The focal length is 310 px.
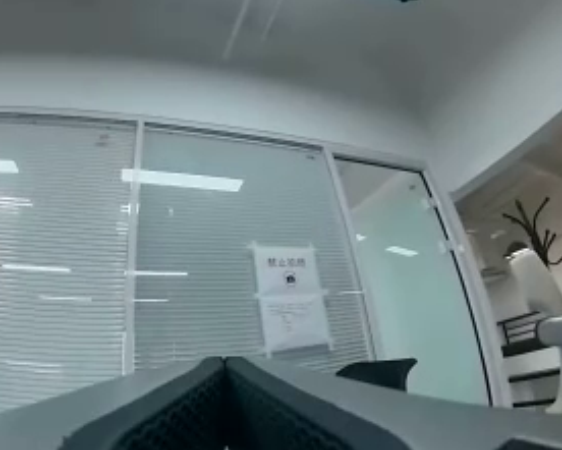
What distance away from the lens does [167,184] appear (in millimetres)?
1268

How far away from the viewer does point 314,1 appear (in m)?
1.904

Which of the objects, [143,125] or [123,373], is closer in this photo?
[123,373]

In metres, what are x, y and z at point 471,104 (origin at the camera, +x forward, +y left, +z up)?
(2.013, -1.398, 0.838)

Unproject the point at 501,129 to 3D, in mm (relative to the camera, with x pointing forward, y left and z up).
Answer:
(1808, -1470, 601)

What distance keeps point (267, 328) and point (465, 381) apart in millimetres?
1339

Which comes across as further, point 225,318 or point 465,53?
point 465,53

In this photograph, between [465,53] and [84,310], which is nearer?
[84,310]

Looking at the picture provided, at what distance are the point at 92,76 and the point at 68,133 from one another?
1.305ft

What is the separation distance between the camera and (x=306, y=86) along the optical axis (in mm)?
1961

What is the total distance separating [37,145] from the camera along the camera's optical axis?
3.436 ft

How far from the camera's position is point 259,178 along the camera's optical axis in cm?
150.3

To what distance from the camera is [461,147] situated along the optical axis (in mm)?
2079

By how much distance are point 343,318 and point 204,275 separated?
66.0 cm

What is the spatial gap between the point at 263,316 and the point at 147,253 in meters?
0.527

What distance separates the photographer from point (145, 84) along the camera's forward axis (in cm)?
141.7

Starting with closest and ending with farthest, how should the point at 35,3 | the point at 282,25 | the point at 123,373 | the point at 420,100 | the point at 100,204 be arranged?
the point at 123,373 < the point at 100,204 < the point at 35,3 < the point at 282,25 < the point at 420,100

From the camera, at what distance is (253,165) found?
1516 millimetres

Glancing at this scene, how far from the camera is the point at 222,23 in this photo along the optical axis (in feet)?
6.203

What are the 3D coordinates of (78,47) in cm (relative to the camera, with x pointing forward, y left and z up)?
(131.7, 110.0, 100.1)

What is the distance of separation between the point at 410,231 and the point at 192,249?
4.430 ft

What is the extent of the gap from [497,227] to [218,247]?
3005 millimetres

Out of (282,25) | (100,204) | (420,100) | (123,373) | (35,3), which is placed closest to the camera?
(123,373)
